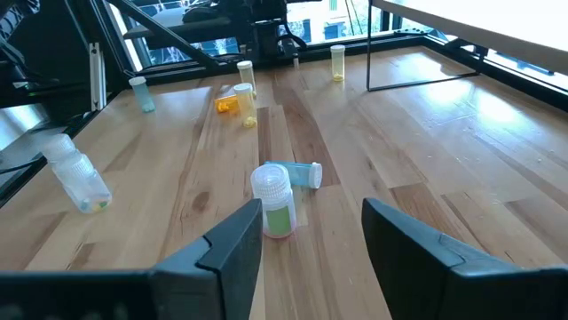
If the photo is revealed on screen with an upward wipe, which of the white cap seen at [269, 177] or the pale yellow bottle seen at [243, 89] shows up first? The white cap.
If a fog effect that thickens with distance were added to this image, which of the pale yellow bottle seen at [243, 89] or the white cap seen at [269, 177] would stay more clearly visible? The white cap.
A time-of-flight sensor at the camera times light round trips. Which gives the shorter round trip: the pale yellow bottle seen at [243, 89] or the white cap seen at [269, 177]? The white cap.
If a scanner read this picture from top to bottom, which of the pale yellow bottle seen at [243, 89] or the white cap seen at [269, 177] would get scanned first? The pale yellow bottle.
